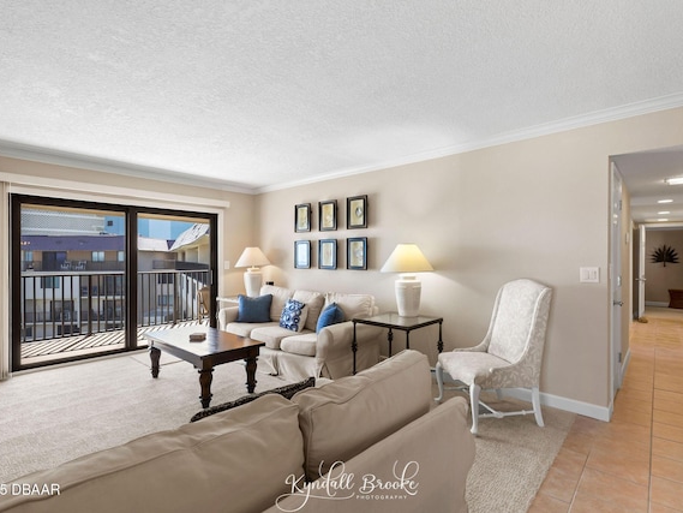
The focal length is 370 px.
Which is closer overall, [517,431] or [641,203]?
[517,431]

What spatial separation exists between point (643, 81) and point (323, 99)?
2.16m

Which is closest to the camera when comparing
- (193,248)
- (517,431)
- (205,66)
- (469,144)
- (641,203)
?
(205,66)

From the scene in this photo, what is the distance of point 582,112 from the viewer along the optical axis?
2.91m

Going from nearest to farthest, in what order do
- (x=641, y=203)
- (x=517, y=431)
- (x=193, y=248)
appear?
(x=517, y=431), (x=641, y=203), (x=193, y=248)

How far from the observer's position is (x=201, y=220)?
578cm

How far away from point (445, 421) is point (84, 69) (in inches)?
111

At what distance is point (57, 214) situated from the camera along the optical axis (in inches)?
186

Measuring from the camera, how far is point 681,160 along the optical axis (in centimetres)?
299

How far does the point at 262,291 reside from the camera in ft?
17.1

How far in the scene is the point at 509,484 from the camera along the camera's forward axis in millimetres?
2113

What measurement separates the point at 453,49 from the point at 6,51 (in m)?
2.54

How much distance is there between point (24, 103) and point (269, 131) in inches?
72.2

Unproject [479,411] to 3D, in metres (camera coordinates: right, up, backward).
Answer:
(1.17, -1.31, -3.11)

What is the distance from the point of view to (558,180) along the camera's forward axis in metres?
3.15

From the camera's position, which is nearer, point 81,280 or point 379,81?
point 379,81

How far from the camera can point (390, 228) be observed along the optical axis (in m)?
4.37

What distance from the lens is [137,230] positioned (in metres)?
5.03

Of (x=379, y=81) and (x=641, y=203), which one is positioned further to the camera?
(x=641, y=203)

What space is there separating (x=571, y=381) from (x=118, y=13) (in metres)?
3.96

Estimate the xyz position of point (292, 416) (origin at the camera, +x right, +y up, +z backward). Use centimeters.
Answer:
(-13, -43, -99)

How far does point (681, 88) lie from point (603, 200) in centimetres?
86

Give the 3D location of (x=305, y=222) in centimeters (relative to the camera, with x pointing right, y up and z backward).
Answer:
(-51, 48, -527)
